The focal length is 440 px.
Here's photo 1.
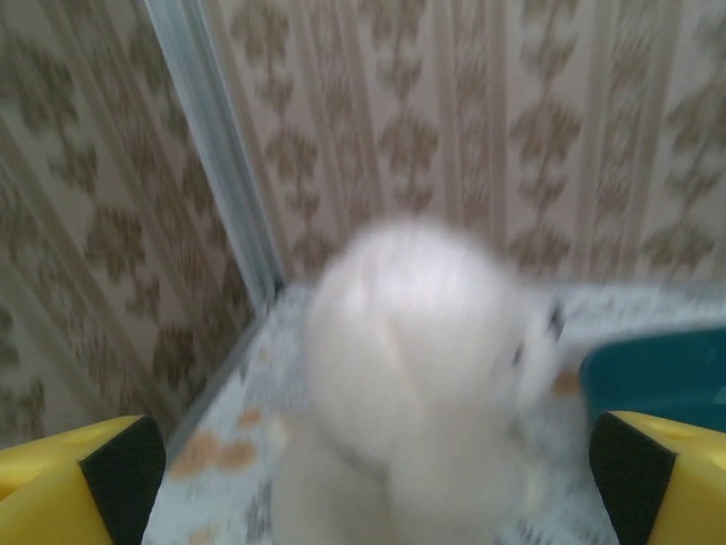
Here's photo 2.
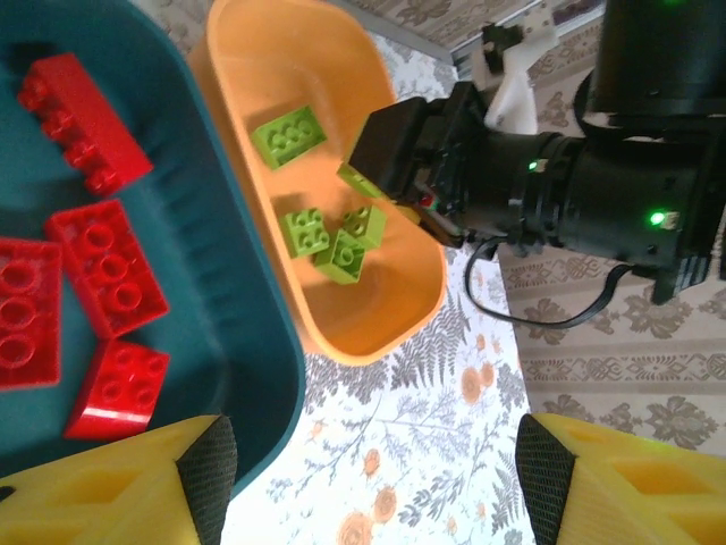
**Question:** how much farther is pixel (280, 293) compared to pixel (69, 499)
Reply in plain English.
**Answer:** The offset in depth of pixel (280, 293) relative to pixel (69, 499) is 0.178 metres.

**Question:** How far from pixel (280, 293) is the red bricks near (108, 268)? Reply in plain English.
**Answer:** The distance of the red bricks near (108, 268) from pixel (280, 293) is about 0.087 metres.

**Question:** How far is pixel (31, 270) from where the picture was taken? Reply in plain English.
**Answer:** Pixel (31, 270) is at a depth of 0.196 metres.

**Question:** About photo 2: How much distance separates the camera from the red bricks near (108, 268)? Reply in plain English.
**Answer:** As far as I can tell, the red bricks near (108, 268) are 0.221 metres from the camera.

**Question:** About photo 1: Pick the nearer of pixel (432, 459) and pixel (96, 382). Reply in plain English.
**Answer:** Between pixel (432, 459) and pixel (96, 382), the one that comes first in depth is pixel (432, 459).

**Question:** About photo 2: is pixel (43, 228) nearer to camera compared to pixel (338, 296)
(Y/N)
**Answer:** Y

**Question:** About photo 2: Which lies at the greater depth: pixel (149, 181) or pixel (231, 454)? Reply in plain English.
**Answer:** Between pixel (231, 454) and pixel (149, 181), the one that lies farther from the camera is pixel (149, 181).

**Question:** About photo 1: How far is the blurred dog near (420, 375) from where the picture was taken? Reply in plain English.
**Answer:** The blurred dog near (420, 375) lies at roughly 0.157 metres from the camera.

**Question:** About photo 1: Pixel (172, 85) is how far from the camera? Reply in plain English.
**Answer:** Pixel (172, 85) has a depth from the camera of 0.468 metres.

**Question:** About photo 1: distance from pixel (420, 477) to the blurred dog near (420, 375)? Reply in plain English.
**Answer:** Pixel (420, 477) and the blurred dog near (420, 375) sit about 0.039 metres from each other.

